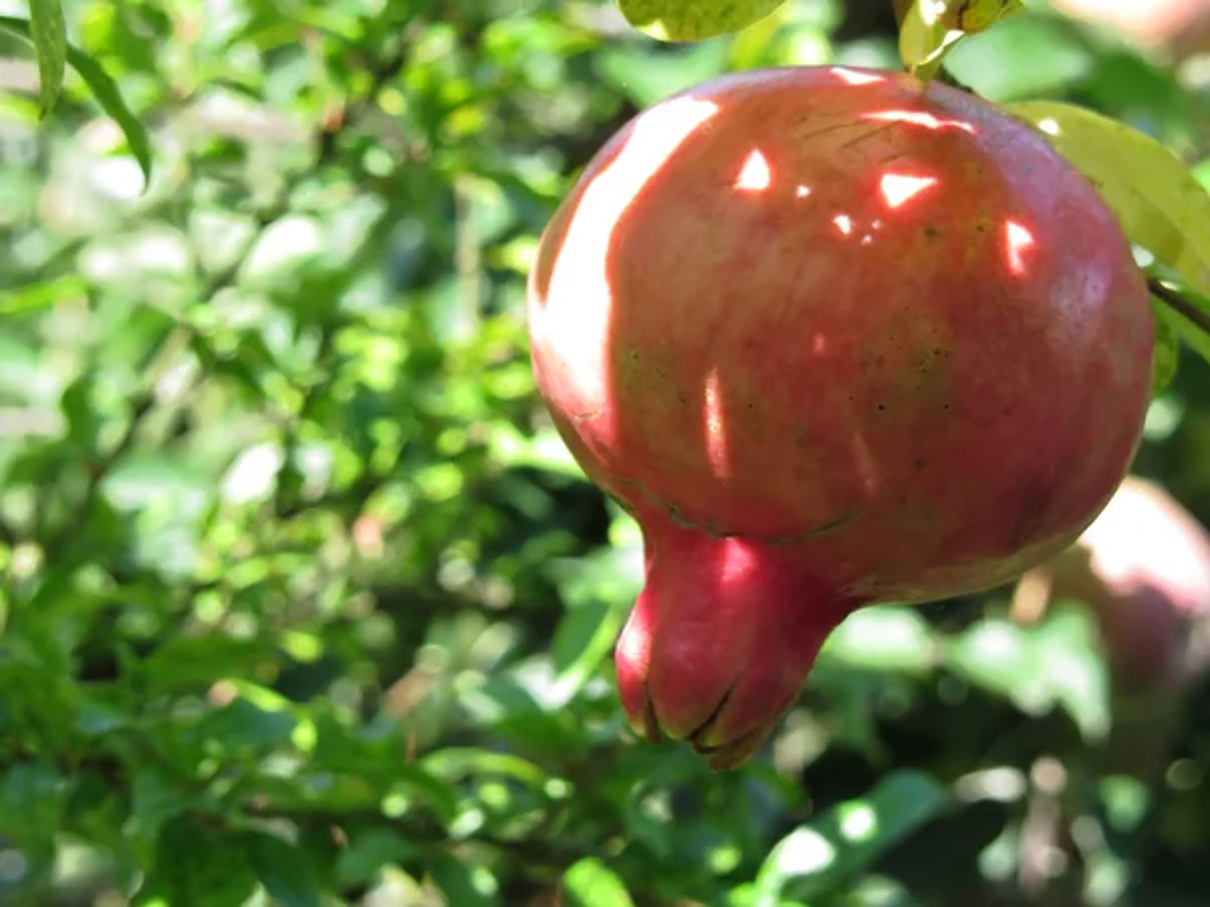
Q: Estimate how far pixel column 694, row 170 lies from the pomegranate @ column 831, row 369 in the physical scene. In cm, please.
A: 3.7
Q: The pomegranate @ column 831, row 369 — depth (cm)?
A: 37.7
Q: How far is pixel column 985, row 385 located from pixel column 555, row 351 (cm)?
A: 6.3
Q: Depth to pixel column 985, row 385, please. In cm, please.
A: 38.0
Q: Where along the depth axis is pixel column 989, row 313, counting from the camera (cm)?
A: 38.2
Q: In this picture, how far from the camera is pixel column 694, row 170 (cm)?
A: 39.2
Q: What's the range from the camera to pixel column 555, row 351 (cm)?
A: 40.2
